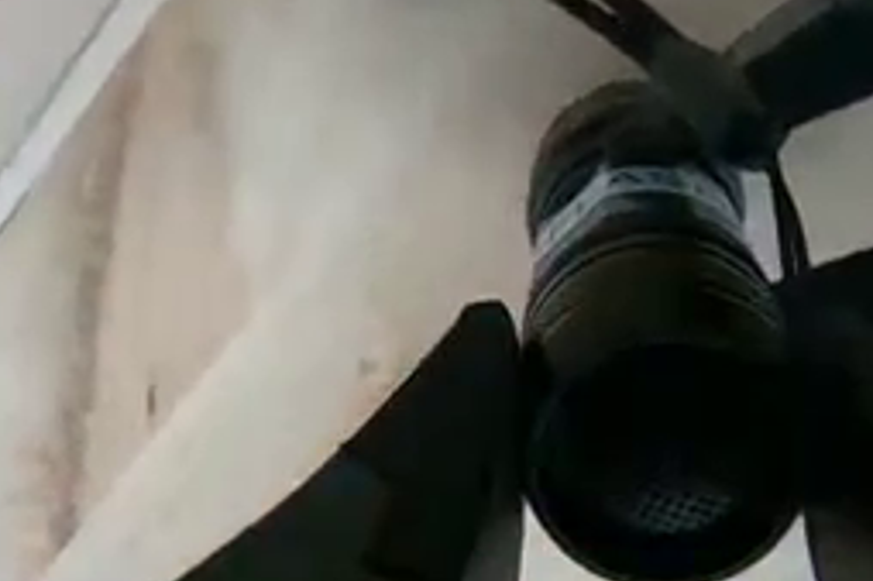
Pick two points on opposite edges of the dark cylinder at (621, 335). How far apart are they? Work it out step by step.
Actual size: about 2.2 cm
Endpoints: (527, 337), (781, 332)
Apparent size = sqrt((781 - 527)^2 + (337 - 332)^2) = 254 px
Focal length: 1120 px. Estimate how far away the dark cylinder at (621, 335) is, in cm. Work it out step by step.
Depth = focal length * actual size / apparent size = 1120 * 2.2 / 254 = 9.7 cm
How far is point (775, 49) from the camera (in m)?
0.13
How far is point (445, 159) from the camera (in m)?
0.20
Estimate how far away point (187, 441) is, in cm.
20.9
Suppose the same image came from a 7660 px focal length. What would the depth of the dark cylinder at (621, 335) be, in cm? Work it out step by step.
Depth = focal length * actual size / apparent size = 7660 * 2.2 / 254 = 66.3 cm
